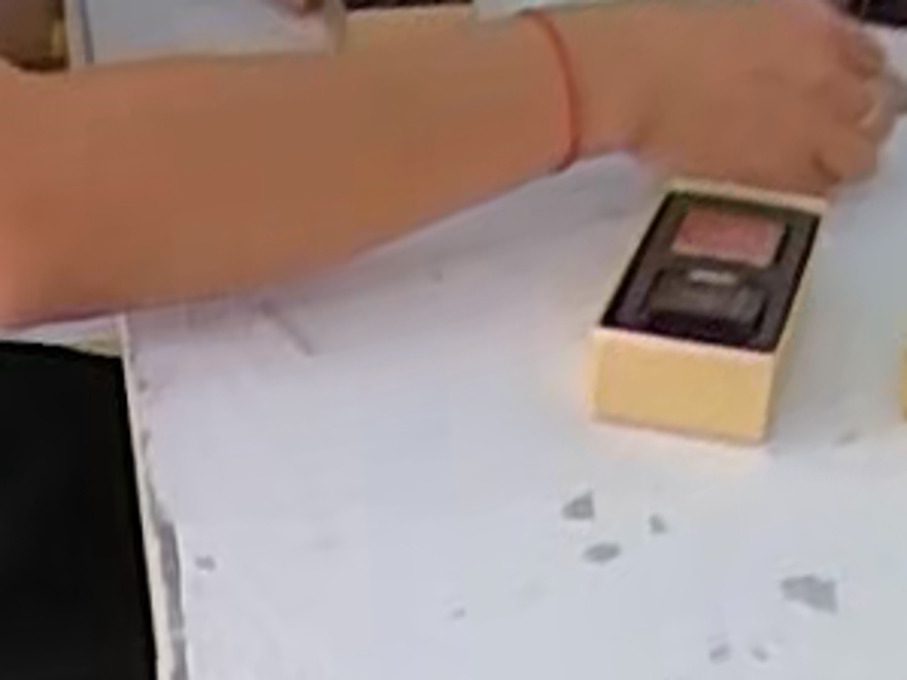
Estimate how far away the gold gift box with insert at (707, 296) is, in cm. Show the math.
Edge pixels: (730, 186), (668, 432)
Real size: about 8.1 cm
Size in pixels = sqrt((730 - 668)^2 + (432 - 186)^2) = 254 px
Focal length: about 2020 px
Depth = focal length * real size / size in pixels = 2020 * 8.1 / 254 = 64.4 cm
